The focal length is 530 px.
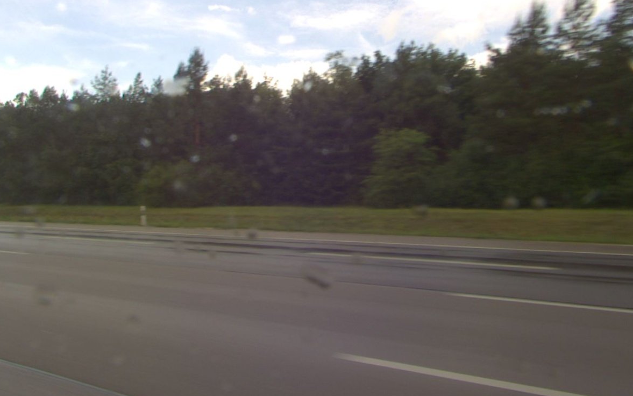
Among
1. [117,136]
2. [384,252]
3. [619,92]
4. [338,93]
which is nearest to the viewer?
[384,252]

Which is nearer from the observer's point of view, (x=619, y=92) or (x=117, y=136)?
(x=619, y=92)

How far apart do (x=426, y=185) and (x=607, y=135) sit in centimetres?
961

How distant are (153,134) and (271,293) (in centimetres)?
4411

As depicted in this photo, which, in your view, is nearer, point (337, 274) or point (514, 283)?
point (514, 283)

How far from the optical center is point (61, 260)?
39.6ft

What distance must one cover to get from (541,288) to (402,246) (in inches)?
297

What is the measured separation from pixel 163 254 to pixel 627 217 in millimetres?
18213

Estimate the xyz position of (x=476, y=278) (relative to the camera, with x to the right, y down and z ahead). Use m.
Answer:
(2.87, 1.40, 9.58)

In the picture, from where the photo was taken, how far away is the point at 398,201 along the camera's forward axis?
1292 inches

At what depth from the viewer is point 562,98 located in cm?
2772

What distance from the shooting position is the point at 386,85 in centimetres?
4001

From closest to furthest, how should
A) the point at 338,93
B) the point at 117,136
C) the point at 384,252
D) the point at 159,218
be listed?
the point at 384,252, the point at 159,218, the point at 338,93, the point at 117,136

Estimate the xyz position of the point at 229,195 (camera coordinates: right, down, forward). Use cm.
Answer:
(-637, -20, 3865)

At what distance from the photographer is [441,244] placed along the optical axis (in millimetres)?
16871

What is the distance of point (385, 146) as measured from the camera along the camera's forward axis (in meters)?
33.7

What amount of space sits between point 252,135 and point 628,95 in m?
26.7

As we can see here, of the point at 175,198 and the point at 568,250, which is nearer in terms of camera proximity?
the point at 568,250

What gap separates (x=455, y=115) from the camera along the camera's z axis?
125 feet

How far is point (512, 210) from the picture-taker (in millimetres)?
28742

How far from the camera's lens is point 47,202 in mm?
47138

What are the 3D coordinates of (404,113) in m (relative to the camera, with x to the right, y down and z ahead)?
(6.11, -5.64, 36.96)

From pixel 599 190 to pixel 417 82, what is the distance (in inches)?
636
